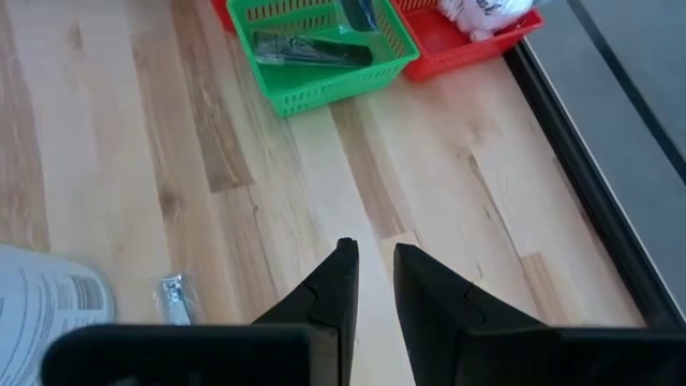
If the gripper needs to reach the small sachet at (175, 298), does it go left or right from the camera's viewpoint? Left
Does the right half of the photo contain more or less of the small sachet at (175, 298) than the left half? Less
